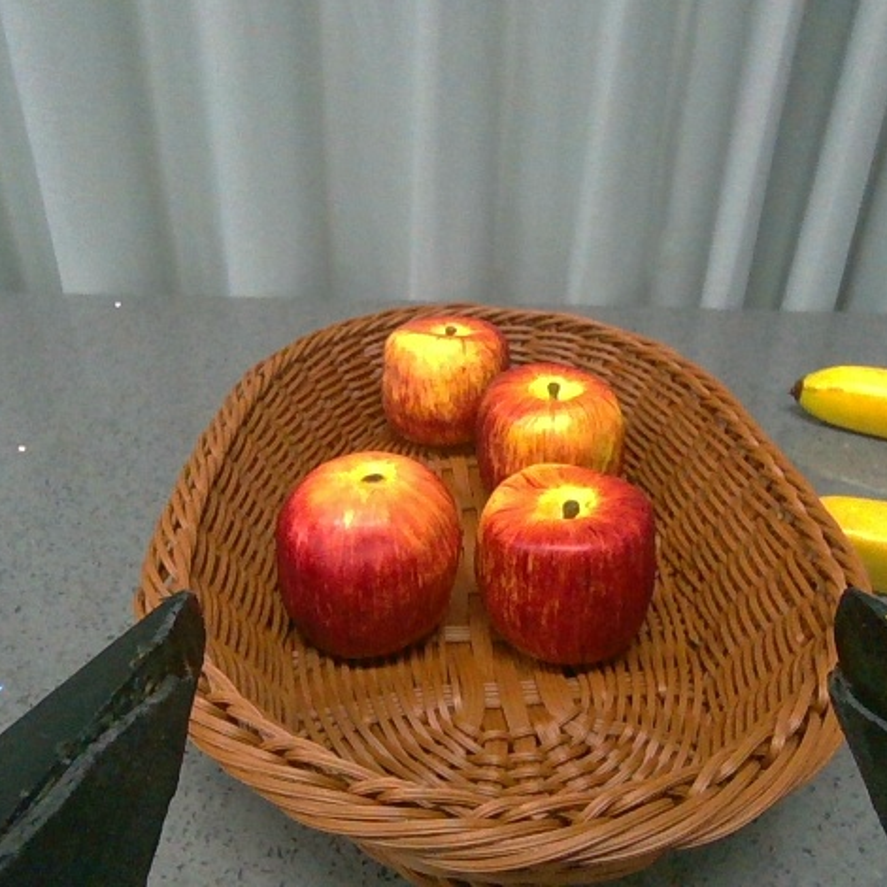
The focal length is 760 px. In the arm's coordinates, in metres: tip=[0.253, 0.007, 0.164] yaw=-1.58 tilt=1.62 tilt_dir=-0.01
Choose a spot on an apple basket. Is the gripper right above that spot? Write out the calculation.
Apple basket: at (497, 812)
Where the gripper would land: below the image
Gap right in the image ≈ 0.007 m
Gap up in the image ≈ 0.030 m
Image right, in the arm's axes = (cos(yaw), sin(yaw)) = (cos(-1.58), sin(-1.58)) = (-0.009, -1.000)
Image up, in the arm's axes = (-sin(yaw), cos(yaw)) = (1.000, -0.009)
Move = gap right · image right + gap up · image up = 0.007 · (-0.009, -1.000) + 0.030 · (1.000, -0.009) = (0.030, -0.007) m
New position = tip + move = (0.253, 0.007) + (0.030, -0.007) = (0.283, 0.000) m
Length of the move = √(0.030² + (-0.007)²) = 0.031 m
Lined up (within 0.02 m)? 0.031 ≥ 0.02, so no
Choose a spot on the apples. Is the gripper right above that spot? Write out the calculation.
Apples: at (563, 557)
Where the gripper would land: below the image
Gap right in the image ≈ 0.034 m
Gap up in the image ≈ 0.121 m
Image right, in the arm's axes = (cos(yaw), sin(yaw)) = (cos(-1.58), sin(-1.58)) = (-0.009, -1.000)
Image up, in the arm's axes = (-sin(yaw), cos(yaw)) = (1.000, -0.009)
Move = gap right · image right + gap up · image up = 0.034 · (-0.009, -1.000) + 0.121 · (1.000, -0.009) = (0.121, -0.035) m
New position = tip + move = (0.253, 0.007) + (0.121, -0.035) = (0.374, -0.028) m
Length of the move = √(0.121² + (-0.035)²) = 0.126 m
Lined up (within 0.02 m)? 0.126 ≥ 0.02, so no
